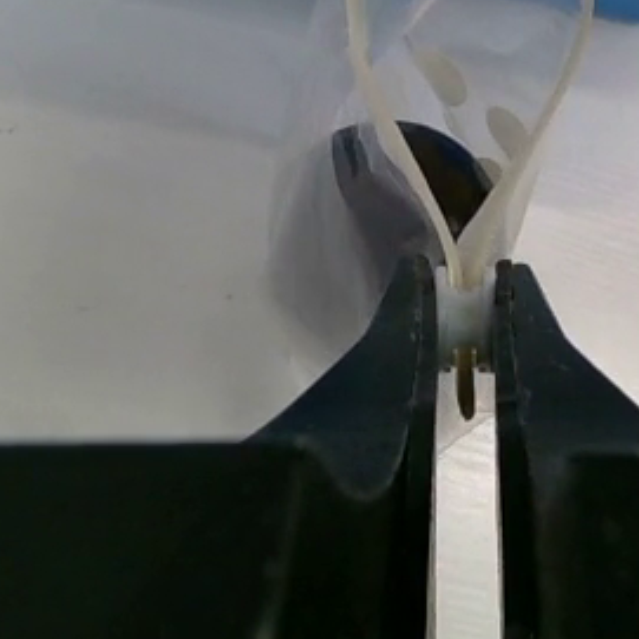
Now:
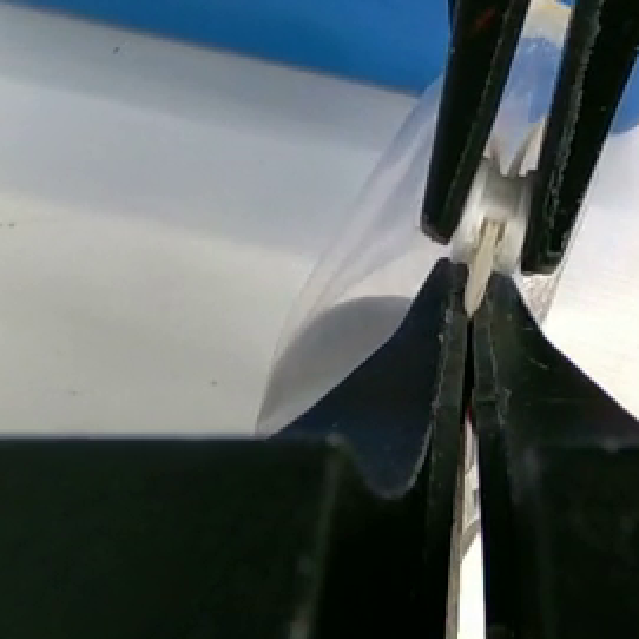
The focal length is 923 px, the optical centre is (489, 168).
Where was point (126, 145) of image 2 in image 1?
[125, 40]
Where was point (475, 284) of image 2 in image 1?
moved
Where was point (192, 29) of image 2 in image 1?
out of view
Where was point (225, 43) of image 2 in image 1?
out of view
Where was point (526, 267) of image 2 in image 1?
moved
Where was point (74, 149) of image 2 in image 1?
[70, 47]
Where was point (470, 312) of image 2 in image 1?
on the gripper
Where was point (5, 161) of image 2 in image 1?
out of view
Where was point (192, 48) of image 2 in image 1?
out of view
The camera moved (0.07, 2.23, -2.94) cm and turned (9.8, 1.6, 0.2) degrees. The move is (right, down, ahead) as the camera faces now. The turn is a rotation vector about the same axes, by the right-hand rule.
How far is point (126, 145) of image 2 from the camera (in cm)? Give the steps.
In image 1: (125, 40)
Lens distortion: small
Corrected for the turn = (125, 40) rotated by (-9.8, -1.6, -0.2) degrees = (98, 199)
Parallax in y = 199 − 145 = 54 px
Pixels from centre = 199 − 168 = 31 px
Depth = (focal length × move down − pixels from centre × move ahead) / parallax = (923 × 2.23 − 31 × (-2.94)) / 54 = (2058.29 − (-91.14)) / 54 = 2149.43 / 54 = 39.8 cm
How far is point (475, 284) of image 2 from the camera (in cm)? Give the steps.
In image 1: it moved, so can't triangulate
Estimated depth ≈ 13.0 cm
